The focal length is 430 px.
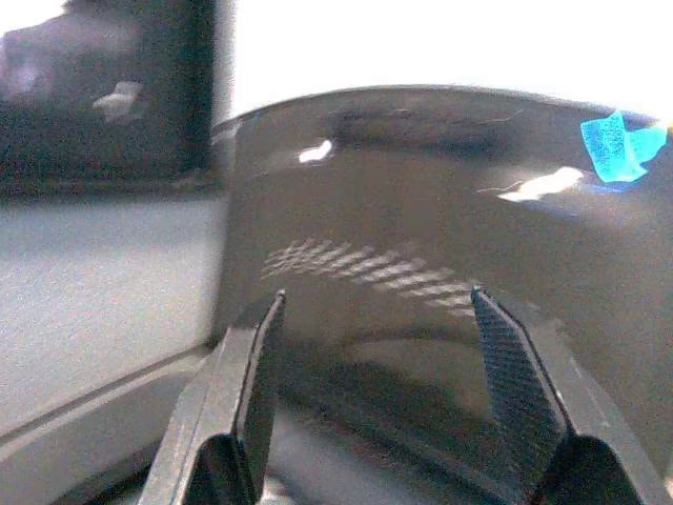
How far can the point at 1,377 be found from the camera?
1.502ft

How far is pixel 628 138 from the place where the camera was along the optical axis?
0.23 meters

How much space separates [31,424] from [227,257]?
315mm

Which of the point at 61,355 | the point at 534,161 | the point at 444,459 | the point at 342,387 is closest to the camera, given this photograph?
the point at 534,161

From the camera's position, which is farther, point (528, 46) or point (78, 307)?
point (78, 307)

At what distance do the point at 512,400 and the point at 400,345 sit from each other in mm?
268

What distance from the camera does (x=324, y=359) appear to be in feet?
1.30

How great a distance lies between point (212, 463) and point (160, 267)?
56.0cm

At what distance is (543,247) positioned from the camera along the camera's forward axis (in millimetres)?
272

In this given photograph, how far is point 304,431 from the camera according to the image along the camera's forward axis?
0.38m

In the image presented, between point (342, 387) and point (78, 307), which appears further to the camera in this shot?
point (78, 307)

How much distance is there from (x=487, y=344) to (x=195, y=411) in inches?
2.75

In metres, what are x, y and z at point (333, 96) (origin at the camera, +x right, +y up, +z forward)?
(-0.002, 0.120, 0.336)

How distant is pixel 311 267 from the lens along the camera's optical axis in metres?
0.38

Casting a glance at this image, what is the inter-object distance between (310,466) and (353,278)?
0.17 meters

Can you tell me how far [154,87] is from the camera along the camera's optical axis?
1.791 feet

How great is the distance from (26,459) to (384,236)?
340mm

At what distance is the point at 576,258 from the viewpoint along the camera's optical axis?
262 mm

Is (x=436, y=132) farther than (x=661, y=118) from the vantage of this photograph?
Yes

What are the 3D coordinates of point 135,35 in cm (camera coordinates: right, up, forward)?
(-24.7, 26.0, 51.9)

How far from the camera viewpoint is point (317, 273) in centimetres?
38.2

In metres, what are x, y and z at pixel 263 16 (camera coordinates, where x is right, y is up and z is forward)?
(-0.099, 0.314, 0.575)

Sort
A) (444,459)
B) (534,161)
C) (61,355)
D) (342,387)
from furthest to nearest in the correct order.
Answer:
(61,355) → (342,387) → (444,459) → (534,161)
